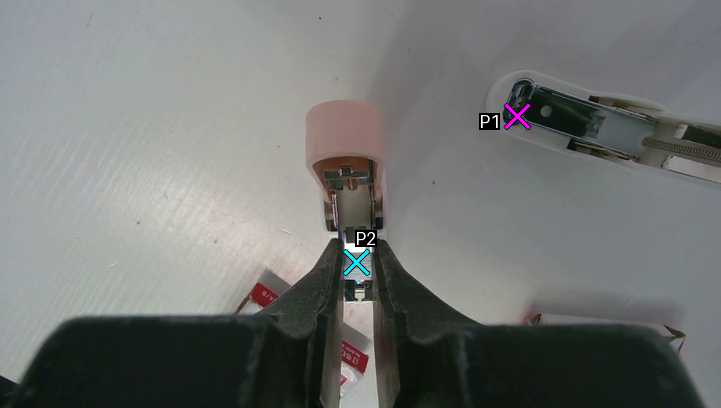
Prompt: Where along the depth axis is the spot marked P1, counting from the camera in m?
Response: 0.151

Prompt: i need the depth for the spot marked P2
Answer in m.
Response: 0.151

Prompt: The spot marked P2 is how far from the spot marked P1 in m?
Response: 0.090

